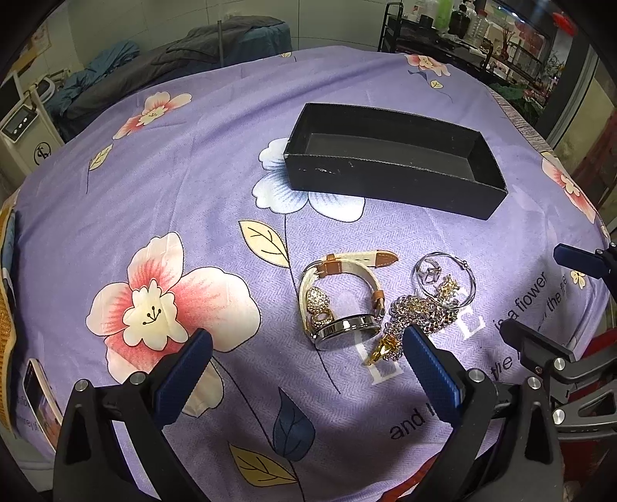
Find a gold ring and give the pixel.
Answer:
(384, 348)

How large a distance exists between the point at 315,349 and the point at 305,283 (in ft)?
0.145

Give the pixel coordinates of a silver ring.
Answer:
[428, 270]

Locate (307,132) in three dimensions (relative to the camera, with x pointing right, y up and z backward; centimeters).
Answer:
(0.0, 13.7, -22.8)

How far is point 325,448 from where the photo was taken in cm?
11.3

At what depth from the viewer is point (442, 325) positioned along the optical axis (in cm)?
14.5

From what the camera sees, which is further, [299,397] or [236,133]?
[236,133]

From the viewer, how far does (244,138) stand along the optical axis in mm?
248

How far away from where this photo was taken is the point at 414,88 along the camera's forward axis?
295 millimetres

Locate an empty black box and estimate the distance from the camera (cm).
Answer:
[390,178], 17.2 cm

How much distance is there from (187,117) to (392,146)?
28.3cm

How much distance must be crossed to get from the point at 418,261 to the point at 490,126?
0.321 metres

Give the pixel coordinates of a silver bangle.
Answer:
(469, 278)

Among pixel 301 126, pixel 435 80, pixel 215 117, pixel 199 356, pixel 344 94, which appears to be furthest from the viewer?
pixel 435 80

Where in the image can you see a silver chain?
(420, 313)

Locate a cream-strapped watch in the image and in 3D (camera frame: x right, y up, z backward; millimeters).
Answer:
(339,294), at (22, -24, -163)

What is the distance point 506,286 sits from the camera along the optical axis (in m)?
0.148

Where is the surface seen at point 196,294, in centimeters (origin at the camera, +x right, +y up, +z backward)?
(-8.6, -2.6, -16.6)

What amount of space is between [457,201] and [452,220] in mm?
19

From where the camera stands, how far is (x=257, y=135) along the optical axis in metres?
0.249

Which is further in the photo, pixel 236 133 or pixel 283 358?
pixel 236 133

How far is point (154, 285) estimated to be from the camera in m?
0.169

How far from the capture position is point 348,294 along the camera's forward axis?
163 mm
